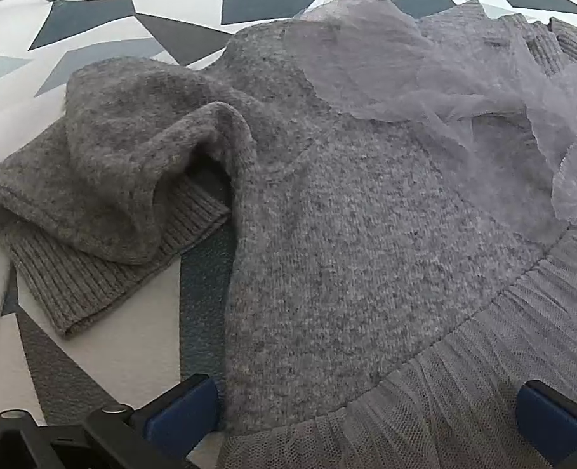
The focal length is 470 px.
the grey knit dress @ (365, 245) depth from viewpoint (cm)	18.4
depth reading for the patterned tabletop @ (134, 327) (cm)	17.6
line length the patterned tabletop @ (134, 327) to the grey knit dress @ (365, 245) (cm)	9.6
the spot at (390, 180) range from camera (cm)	20.6
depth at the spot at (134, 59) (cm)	23.3
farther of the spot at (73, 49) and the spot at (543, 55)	spot at (73, 49)
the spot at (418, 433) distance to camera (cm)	13.5
